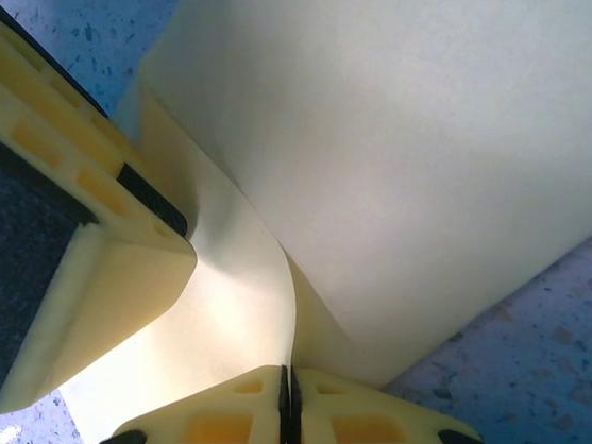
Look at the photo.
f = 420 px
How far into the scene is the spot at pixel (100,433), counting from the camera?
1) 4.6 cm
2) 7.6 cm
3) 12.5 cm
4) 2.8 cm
3
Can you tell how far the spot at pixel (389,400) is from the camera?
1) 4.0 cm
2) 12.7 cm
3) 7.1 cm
3
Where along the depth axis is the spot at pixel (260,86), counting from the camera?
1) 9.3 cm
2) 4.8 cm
1
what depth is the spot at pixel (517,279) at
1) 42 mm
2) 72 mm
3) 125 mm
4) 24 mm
2
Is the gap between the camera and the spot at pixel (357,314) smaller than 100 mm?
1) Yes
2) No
1
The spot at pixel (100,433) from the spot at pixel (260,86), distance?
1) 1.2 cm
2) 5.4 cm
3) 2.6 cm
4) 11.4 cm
4
